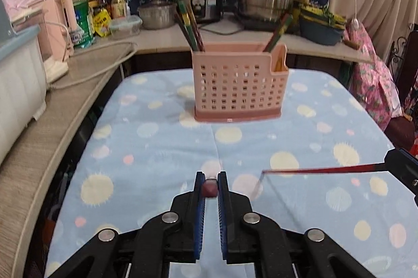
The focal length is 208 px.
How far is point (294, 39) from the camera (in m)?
0.824
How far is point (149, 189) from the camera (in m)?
0.298
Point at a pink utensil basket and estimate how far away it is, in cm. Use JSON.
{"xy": [239, 83], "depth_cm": 37.2}
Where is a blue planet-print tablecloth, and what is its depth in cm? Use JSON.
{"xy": [150, 161], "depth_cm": 34.0}
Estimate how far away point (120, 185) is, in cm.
30.0
